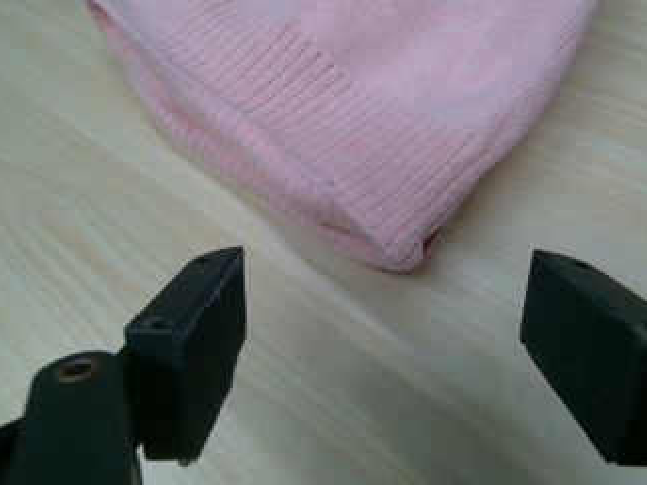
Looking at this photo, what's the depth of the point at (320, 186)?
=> 0.139 meters.
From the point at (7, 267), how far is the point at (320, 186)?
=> 0.131 meters.
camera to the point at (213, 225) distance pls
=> 0.165 meters.
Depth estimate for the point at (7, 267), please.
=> 0.175 meters.
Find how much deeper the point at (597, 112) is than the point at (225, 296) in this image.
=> 0.070 meters.
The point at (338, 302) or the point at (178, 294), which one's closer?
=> The point at (178, 294).
